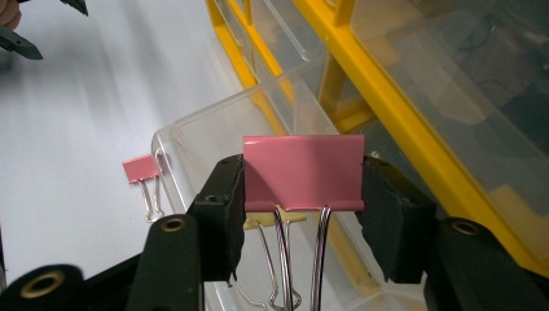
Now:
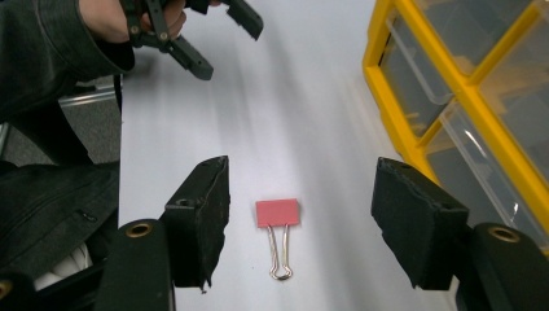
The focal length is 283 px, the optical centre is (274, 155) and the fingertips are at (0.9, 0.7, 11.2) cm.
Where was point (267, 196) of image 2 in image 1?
[136, 157]
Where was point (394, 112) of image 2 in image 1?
[237, 61]
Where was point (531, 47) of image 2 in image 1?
out of view
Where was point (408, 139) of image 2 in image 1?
[249, 81]
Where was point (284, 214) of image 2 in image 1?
[149, 167]
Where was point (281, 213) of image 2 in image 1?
[146, 167]
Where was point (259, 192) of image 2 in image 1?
[131, 155]
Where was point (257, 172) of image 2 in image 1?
[127, 139]
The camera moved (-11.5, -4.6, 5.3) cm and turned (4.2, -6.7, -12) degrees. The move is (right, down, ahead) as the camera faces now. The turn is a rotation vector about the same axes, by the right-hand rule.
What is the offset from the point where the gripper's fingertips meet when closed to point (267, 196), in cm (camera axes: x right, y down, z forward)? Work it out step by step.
Match in image 1: (136, 157)
Lens distortion: small
Corrected for the turn = (136, 157) rotated by (-4.2, 6.7, 12) degrees = (175, 153)
Parallax in x = 175 − 267 = -92 px
Pixels from centre = 175 − 274 = -99 px
Depth = (focal length × move right − pixels from centre × move ahead) ÷ parallax = (283 × (-11.5) − (-99) × 5.3) ÷ (-92) = (-3254.5 − (-524.7)) ÷ (-92) = -2729.8 ÷ (-92) = 29.7 cm
Right of the camera = (x − centre x) × depth ÷ focal length = (267 − 274) × 29.7 ÷ 283 = -0.7 cm
Down from the camera = (y − centre y) × depth ÷ focal length = (196 − 155) × 29.7 ÷ 283 = 4.3 cm
From the fingertips = (right, down, depth) − fingertips = (-0.7, 4.3, 29.7) − (0.9, 0.7, 11.2) = (-1.6, 3.6, 18.5) cm
If I closed now, would that point be between the fingertips? no
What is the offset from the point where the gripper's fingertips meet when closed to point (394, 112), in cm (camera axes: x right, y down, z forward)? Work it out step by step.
Match in image 1: (237, 61)
Lens distortion: small
Corrected for the turn = (237, 61) rotated by (-4.2, 6.7, 12) degrees = (288, 82)
Parallax in x = 288 − 394 = -106 px
Pixels from centre = 288 − 274 = 14 px
Depth = (focal length × move right − pixels from centre × move ahead) ÷ parallax = (283 × (-11.5) − 14 × 5.3) ÷ (-106) = (-3254.5 − 74.2) ÷ (-106) = -3328.7 ÷ (-106) = 31.4 cm
Right of the camera = (x − centre x) × depth ÷ focal length = (394 − 274) × 31.4 ÷ 283 = 13.3 cm
Down from the camera = (y − centre y) × depth ÷ focal length = (112 − 155) × 31.4 ÷ 283 = -4.8 cm
From the fingertips = (right, down, depth) − fingertips = (13.3, -4.8, 31.4) − (0.9, 0.7, 11.2) = (12.4, -5.5, 20.2) cm
If I closed now, would that point be between the fingertips? no
